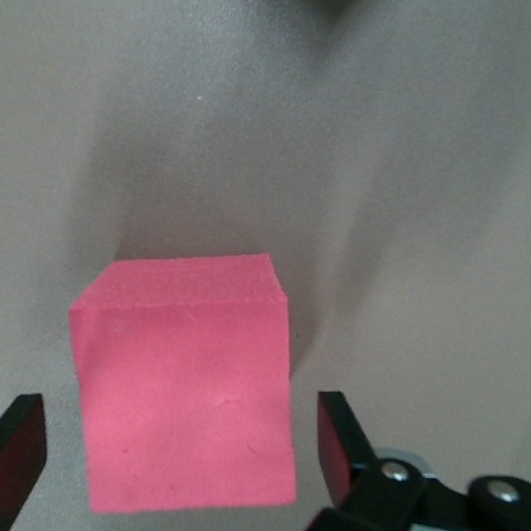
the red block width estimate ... 5.7 cm
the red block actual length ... 8.0 cm
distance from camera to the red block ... 13.8 cm
